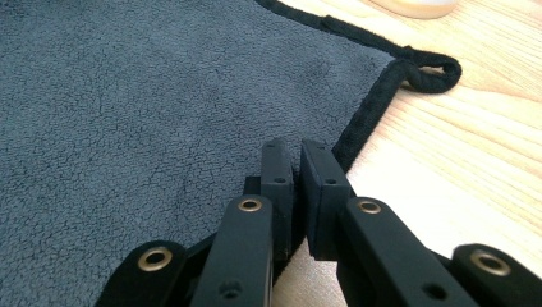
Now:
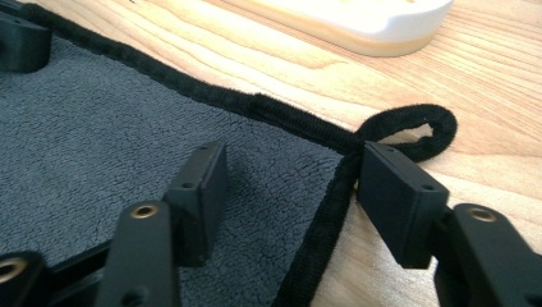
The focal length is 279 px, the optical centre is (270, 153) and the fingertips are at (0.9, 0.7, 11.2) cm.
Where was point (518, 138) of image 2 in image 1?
[508, 84]
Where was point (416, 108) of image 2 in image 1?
[437, 54]
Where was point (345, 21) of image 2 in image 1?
out of view
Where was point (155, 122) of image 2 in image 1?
[240, 26]
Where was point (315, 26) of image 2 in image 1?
out of view
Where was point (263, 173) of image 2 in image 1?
[331, 66]
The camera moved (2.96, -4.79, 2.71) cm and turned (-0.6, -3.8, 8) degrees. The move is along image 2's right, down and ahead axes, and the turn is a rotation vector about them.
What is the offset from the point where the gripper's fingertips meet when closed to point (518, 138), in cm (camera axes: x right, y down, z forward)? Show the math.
Same point in image 1: (508, 84)
Lens distortion: small
Corrected for the turn = (508, 84) rotated by (0.6, 3.8, -8) degrees = (530, 41)
Disparity in y = 41 - 138 = -97 px
Pixels from centre = 41 - 153 = -112 px
Depth = (focal length * move down - pixels from centre * move ahead) / disparity = (279 * (-4.79) - (-112) * 2.71) / (-97) = (-1336.41 - (-303.52)) / (-97) = -1032.89 / (-97) = 10.6 cm
Right of the camera = (x - centre x) * depth / focal length = (518 - 270) * 10.6 / 279 = 9.4 cm
Down from the camera = (y - centre y) * depth / focal length = (138 - 153) * 10.6 / 279 = -0.6 cm
From the fingertips = (right, down, depth) - fingertips = (9.4, -0.6, 10.6) - (0.9, 0.7, 11.2) = (8.5, -1.3, -0.6) cm
Between the fingers? no
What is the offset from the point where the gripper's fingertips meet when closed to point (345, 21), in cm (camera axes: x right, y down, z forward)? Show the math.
Same point in image 1: out of view, so can't triangulate
Depth by eye: about 13.5 cm
Right of the camera = (x - centre x) * depth / focal length = (345 - 270) * 13.5 / 279 = 3.6 cm
Down from the camera = (y - centre y) * depth / focal length = (21 - 153) * 13.5 / 279 = -6.4 cm
From the fingertips = (right, down, depth) - fingertips = (3.6, -6.4, 13.5) - (0.9, 0.7, 11.2) = (2.7, -7.1, 2.3) cm
Between the fingers? no
